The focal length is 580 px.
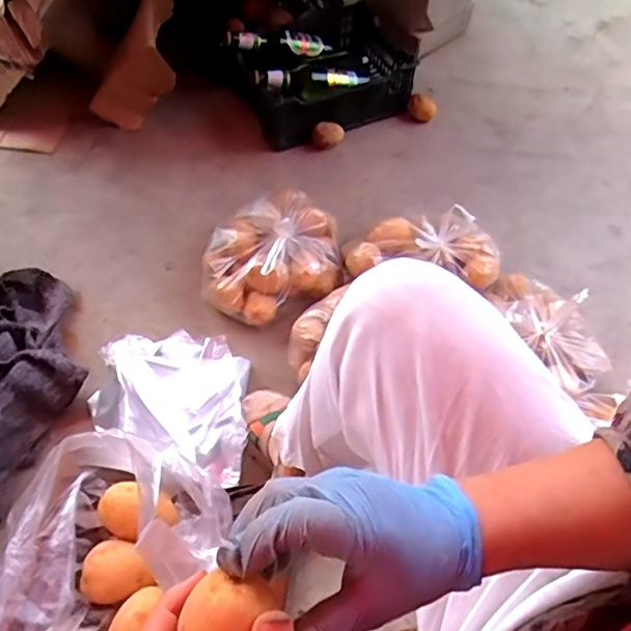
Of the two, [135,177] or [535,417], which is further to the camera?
[135,177]

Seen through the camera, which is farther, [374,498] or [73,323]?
[73,323]

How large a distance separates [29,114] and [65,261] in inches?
15.45

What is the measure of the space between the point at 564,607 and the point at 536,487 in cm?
10.3

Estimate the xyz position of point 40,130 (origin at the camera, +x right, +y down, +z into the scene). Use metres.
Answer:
(-0.564, -0.380, 1.197)

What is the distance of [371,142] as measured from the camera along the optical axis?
1149mm

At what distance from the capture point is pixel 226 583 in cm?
26.1

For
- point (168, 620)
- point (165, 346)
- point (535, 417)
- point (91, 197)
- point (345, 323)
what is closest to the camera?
point (168, 620)

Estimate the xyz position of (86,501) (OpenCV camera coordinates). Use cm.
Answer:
(-22.0, 17.9, 56.1)

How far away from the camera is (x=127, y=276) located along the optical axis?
3.339 ft

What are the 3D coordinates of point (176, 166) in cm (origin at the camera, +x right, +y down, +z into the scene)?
(-27.7, -29.8, 116.6)

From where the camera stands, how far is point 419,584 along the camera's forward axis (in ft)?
0.96

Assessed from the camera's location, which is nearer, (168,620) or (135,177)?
(168,620)

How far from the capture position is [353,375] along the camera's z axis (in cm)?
49.0

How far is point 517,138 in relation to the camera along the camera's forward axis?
1.16 metres

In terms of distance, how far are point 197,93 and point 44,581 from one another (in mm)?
1075

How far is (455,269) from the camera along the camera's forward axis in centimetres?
93.7

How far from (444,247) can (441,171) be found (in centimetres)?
22.3

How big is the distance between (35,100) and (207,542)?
106.7 cm

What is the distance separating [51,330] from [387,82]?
771 mm

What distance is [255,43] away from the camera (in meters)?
1.14

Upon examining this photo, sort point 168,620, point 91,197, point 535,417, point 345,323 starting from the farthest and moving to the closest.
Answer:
point 91,197 > point 345,323 > point 535,417 > point 168,620

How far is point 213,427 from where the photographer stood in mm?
857
